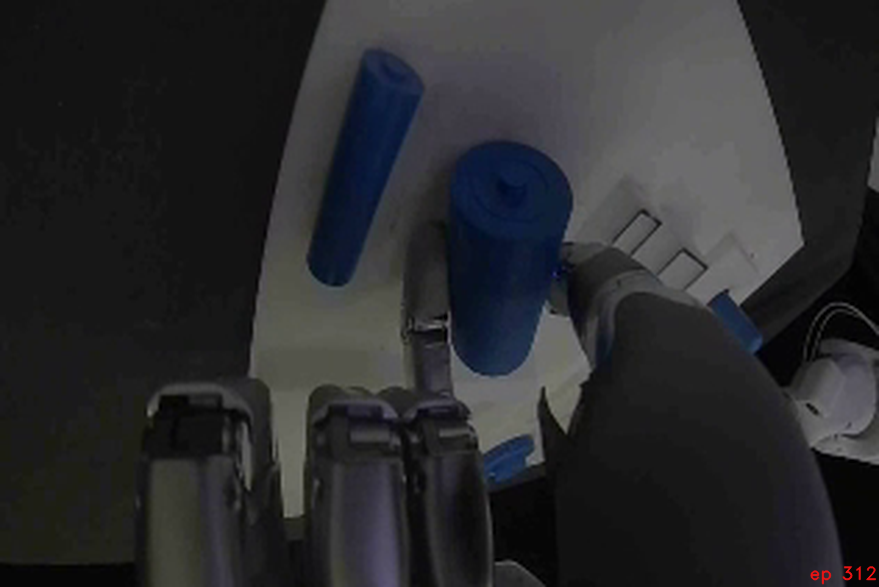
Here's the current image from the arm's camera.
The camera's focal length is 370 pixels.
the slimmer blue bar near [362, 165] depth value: 0.075 m.
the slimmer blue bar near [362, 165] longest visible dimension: 0.050 m.
